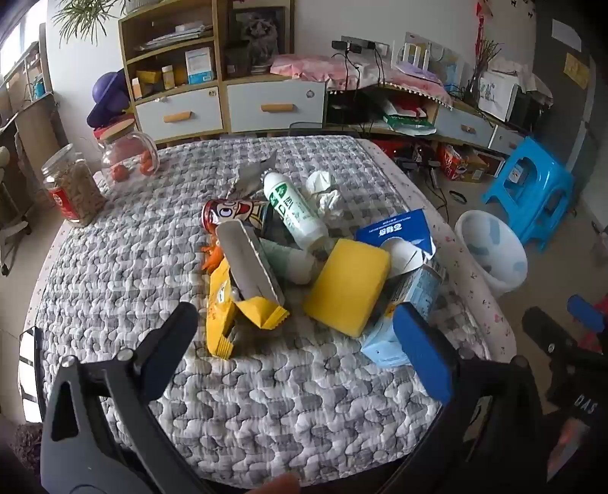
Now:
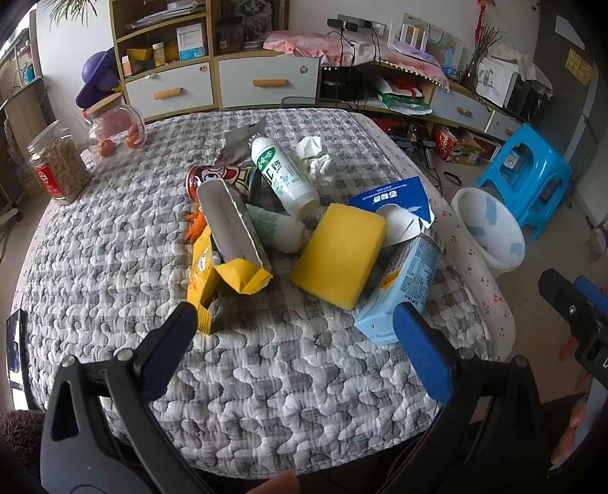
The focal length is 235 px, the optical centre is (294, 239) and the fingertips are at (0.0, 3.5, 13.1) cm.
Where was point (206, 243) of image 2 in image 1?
[223, 276]
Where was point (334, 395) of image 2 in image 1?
[342, 413]
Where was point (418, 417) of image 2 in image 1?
[420, 432]
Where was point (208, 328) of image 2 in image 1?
[228, 355]
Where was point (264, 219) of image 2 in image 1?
[277, 253]
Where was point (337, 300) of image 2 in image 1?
[345, 328]
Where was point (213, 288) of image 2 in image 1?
[232, 319]
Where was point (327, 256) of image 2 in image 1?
[336, 287]
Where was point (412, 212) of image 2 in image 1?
[415, 244]
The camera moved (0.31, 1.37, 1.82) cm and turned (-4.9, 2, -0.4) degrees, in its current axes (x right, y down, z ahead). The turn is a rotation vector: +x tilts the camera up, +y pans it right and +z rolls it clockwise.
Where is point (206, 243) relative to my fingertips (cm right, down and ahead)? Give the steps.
Same point in image 1: (223, 276)
Lens distortion: too large to triangulate
Depth ≈ 20.6 cm
Right of the camera ≈ -8.1 cm
Down from the camera ≈ 0.3 cm
Offset = (right, down, depth) - fingertips = (-8.1, 0.3, 20.6) - (0.0, 3.5, 13.1) = (-8.1, -3.2, 7.5) cm
Between the fingers? no
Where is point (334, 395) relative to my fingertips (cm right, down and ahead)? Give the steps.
Same point in image 1: (342, 413)
Lens distortion: too large to triangulate
Depth ≈ 16.0 cm
Right of the camera ≈ 3.3 cm
Down from the camera ≈ 12.9 cm
Offset = (right, down, depth) - fingertips = (3.3, 12.9, 16.0) - (0.0, 3.5, 13.1) = (3.3, 9.4, 2.9) cm
Between the fingers? no
